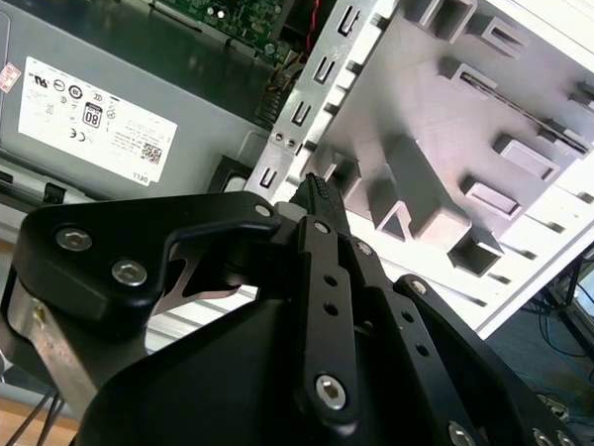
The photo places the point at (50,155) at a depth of 8.4 inches.
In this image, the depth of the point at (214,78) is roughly 9.1 inches.
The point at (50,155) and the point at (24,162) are 0.7 inches apart.
